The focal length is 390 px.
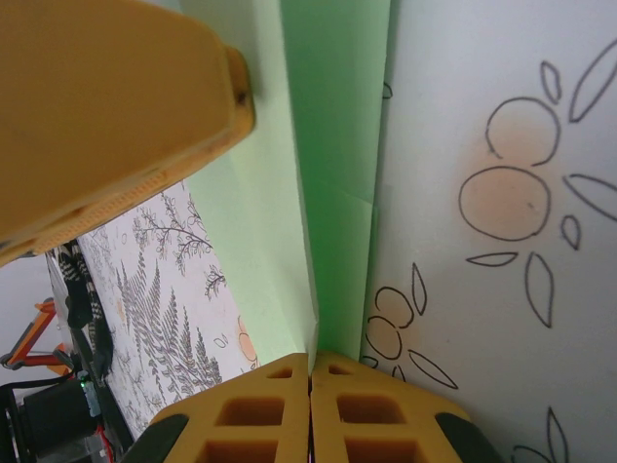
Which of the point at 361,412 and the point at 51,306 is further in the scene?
the point at 51,306

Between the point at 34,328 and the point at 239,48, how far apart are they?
2.470 ft

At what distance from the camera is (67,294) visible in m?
0.32

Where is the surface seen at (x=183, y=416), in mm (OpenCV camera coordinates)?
(-21, 31, 64)

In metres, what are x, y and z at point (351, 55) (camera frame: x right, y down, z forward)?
(0.007, -0.030, 0.066)

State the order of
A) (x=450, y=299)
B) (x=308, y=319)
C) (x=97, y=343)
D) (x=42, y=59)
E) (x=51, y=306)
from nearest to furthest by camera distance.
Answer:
(x=42, y=59)
(x=450, y=299)
(x=308, y=319)
(x=97, y=343)
(x=51, y=306)

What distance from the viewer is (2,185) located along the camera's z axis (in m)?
0.04

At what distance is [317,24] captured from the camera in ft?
0.22

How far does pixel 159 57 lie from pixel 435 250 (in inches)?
2.01

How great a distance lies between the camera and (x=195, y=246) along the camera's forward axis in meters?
0.14

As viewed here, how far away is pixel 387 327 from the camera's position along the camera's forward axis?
77 mm

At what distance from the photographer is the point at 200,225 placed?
135 mm

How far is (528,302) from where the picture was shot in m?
0.06

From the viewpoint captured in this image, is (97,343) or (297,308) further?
(97,343)

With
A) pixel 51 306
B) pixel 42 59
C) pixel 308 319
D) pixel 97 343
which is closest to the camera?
pixel 42 59

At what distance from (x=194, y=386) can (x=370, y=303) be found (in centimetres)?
13.1

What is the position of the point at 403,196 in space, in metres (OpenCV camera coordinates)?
(0.017, -0.006, 0.068)

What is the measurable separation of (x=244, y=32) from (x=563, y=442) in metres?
0.09

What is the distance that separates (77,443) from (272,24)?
1.539 ft

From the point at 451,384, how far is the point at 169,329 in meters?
0.15

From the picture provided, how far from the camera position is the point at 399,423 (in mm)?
66

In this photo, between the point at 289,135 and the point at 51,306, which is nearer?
the point at 289,135

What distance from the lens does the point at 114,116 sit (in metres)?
0.05
